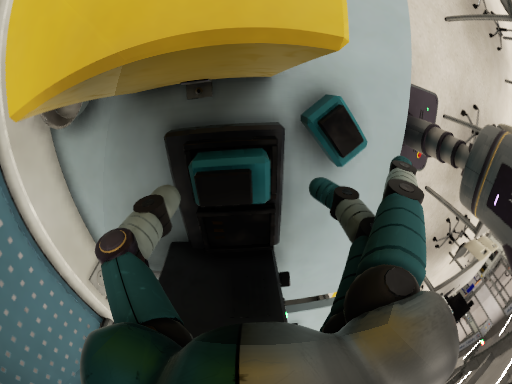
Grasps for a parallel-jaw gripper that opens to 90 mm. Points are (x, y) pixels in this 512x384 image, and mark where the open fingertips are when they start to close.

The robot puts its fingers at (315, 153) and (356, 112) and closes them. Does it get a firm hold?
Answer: Yes

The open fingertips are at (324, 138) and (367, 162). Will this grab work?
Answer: No

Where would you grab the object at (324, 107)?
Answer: [[313, 148], [355, 113]]

